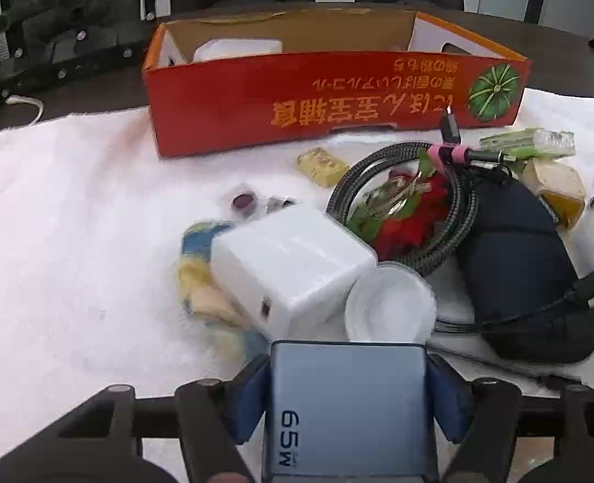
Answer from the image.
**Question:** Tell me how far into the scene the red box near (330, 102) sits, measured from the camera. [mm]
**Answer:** 282

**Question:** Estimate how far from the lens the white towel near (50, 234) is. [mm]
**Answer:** 234

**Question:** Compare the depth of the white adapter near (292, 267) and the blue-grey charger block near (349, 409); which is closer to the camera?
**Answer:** blue-grey charger block

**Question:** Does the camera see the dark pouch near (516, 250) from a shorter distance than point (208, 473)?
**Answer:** no

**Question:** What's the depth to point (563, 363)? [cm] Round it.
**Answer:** 16

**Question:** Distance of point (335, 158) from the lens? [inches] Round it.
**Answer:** 11

